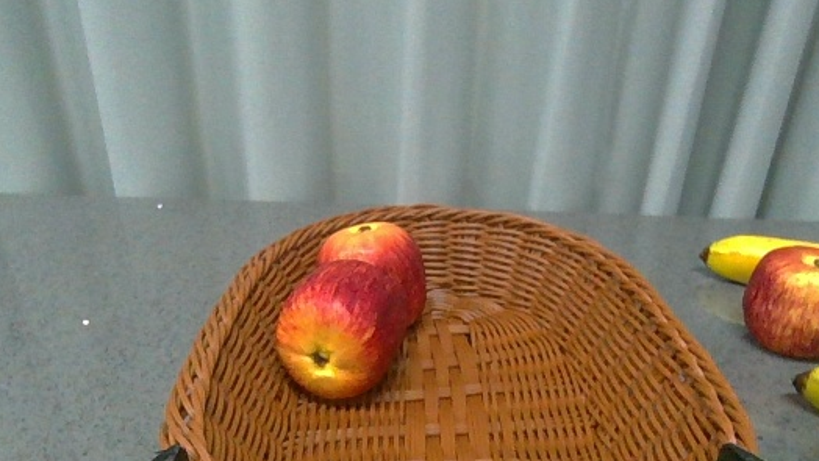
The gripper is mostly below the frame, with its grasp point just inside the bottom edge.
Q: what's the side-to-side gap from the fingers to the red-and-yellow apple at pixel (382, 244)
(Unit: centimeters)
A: 1.1 left
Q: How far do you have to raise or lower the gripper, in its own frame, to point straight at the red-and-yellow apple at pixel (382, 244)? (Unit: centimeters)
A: 7.3 down
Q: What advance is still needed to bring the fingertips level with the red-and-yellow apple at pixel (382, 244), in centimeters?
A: 26.3
